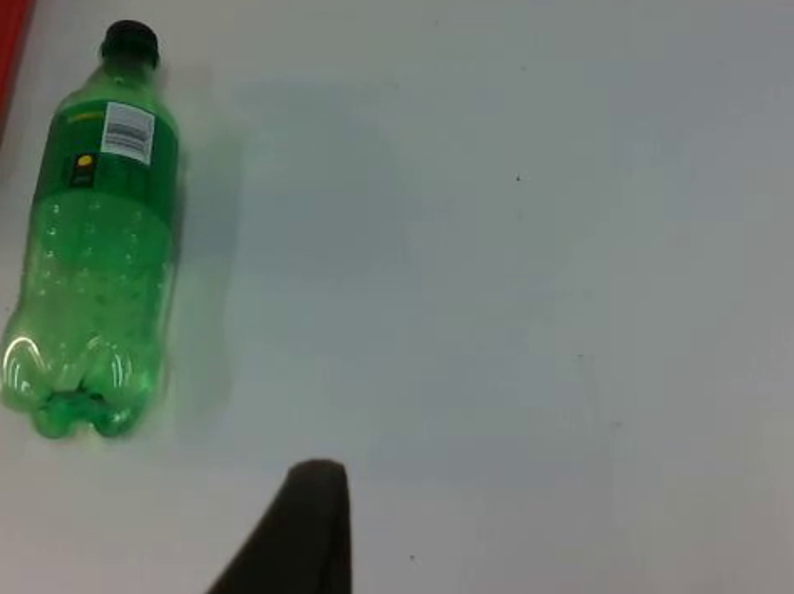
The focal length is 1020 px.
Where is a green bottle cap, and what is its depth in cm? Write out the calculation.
Pixel: (133, 37)
Edge pixels: (106, 36), (157, 46)
Apparent size = √((157 - 106)² + (46 - 36)²) = 52 px
True size ≈ 2.7 cm
Depth = focal length · true size / apparent size = 1020 · 2.7 / 52 = 53.0 cm
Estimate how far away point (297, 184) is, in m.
0.537
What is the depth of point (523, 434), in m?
0.437
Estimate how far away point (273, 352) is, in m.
0.469
